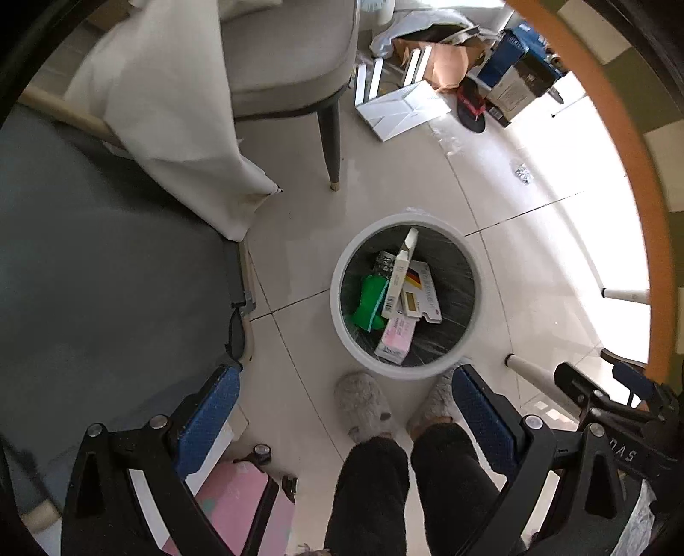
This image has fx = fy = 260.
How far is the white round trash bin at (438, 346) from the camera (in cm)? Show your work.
Real size ≈ 25.1 cm
Edges: (371, 370), (440, 220)
Size in pixels = √((440 − 371)² + (370 − 220)²) = 165 px
Depth = focal length × real size ÷ size in pixels = 260 × 25.1 ÷ 165 = 39.6 cm
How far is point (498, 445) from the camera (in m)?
0.07
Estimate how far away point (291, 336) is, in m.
0.64
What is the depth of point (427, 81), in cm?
58.1
